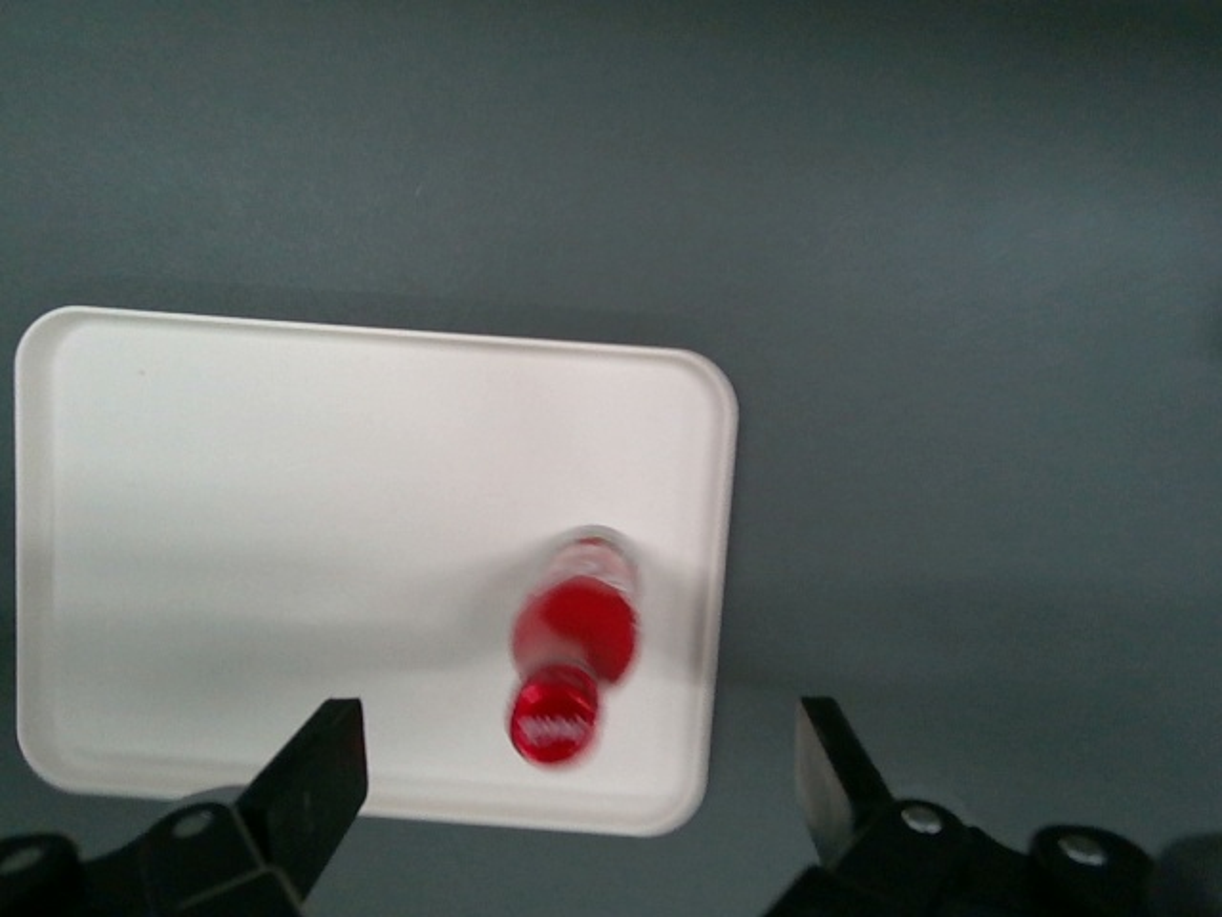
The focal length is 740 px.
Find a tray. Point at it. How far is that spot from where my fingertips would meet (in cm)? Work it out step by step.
Where the fingertips would meet: pixel (574, 712), depth ≈ 15.5 cm
Tray: pixel (285, 516), depth ≈ 39.7 cm
Forward = object depth − fingertip depth = 39.7 − 15.5 = 24.2 cm
Right of the fingertips ≈ -17.2 cm
Down from the fingertips ≈ -2.2 cm
Straight-line distance = √(forward² + right² + down²) = √(24.2² + (-17.2)² + (-2.2)²) = 29.8 cm
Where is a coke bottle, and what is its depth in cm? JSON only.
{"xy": [573, 639], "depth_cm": 25.4}
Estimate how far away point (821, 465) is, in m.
0.395
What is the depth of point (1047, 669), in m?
0.405
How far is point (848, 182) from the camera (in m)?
0.381
